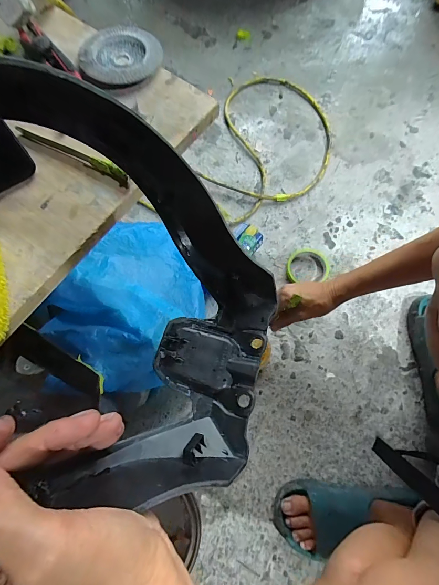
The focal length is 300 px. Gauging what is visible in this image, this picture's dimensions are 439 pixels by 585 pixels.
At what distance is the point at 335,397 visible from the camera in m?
0.607

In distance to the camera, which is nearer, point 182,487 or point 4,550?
point 4,550

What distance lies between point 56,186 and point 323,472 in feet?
2.049

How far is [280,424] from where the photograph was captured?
595mm

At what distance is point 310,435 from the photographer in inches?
23.12

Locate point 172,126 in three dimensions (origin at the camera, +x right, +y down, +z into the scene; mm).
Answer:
(-52, -183, 336)

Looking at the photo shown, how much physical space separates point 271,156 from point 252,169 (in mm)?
60

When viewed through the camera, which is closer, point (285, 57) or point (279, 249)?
point (279, 249)

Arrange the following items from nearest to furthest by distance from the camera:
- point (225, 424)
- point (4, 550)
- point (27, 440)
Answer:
point (4, 550) < point (27, 440) < point (225, 424)

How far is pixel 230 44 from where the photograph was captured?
0.885 m

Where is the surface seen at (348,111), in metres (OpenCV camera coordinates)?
(0.338, -0.475, 0.796)

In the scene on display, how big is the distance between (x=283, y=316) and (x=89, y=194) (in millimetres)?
344

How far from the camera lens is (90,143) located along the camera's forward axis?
0.188 m

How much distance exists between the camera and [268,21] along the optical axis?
2.997 ft

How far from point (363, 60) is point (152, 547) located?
1.121 metres

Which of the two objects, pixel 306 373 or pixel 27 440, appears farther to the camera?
pixel 306 373

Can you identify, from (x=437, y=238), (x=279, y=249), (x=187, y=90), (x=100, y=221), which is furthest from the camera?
(x=279, y=249)

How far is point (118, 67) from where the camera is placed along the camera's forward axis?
14.10 inches

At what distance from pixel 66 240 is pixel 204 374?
18.8 cm

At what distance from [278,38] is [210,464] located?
1.127 meters

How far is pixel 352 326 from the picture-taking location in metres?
0.646

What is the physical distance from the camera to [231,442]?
0.215 meters

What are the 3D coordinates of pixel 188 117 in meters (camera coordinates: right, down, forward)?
(-0.035, -0.195, 0.338)
